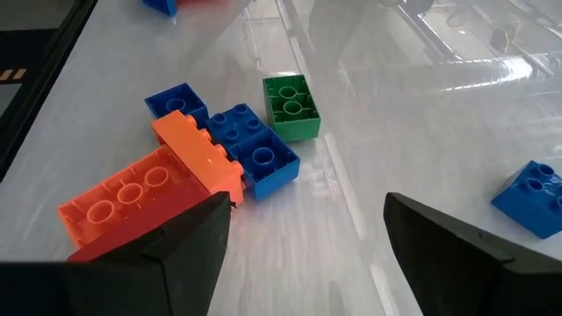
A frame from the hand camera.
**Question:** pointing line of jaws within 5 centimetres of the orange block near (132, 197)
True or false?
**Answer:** False

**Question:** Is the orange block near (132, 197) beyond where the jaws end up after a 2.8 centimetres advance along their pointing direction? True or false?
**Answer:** True

